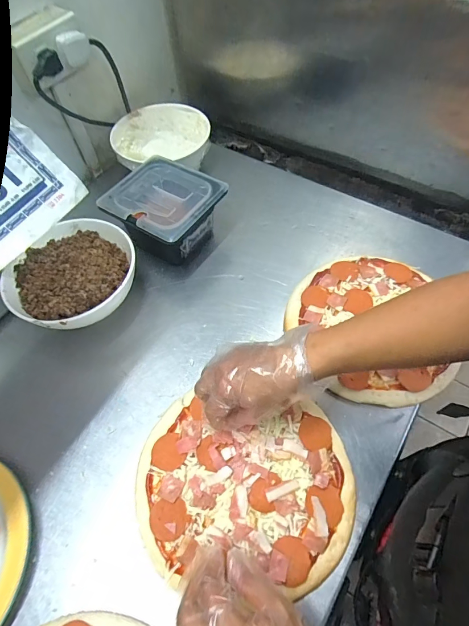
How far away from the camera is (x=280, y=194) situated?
0.745 m

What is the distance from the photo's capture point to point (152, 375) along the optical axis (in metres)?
0.548

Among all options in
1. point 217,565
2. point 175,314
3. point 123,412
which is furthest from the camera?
point 175,314

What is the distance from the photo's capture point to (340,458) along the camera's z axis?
458 mm

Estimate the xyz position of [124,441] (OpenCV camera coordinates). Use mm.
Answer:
(-152, 177, 499)

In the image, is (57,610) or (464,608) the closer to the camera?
(464,608)

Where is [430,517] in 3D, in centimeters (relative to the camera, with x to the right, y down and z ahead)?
(16.5, 17.2, 30.4)

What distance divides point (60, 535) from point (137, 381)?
0.687 ft

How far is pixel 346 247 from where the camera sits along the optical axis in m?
0.663

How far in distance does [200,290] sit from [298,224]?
237mm

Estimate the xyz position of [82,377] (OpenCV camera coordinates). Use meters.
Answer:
(-0.229, 0.096, 0.544)

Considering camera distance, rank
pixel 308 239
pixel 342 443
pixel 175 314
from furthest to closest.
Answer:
pixel 308 239 > pixel 175 314 > pixel 342 443

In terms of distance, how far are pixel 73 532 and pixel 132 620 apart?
4.72 inches

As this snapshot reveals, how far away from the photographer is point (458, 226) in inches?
27.80

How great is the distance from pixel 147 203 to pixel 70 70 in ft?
0.818

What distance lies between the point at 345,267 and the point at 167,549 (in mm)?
478

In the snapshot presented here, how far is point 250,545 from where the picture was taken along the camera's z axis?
15.96 inches

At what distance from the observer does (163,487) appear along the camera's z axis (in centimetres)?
43.6

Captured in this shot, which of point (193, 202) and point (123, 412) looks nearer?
point (123, 412)

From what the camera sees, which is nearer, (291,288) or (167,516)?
(167,516)

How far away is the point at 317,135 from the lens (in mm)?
764

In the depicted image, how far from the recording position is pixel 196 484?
0.436 meters

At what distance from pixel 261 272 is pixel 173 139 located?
0.327 metres
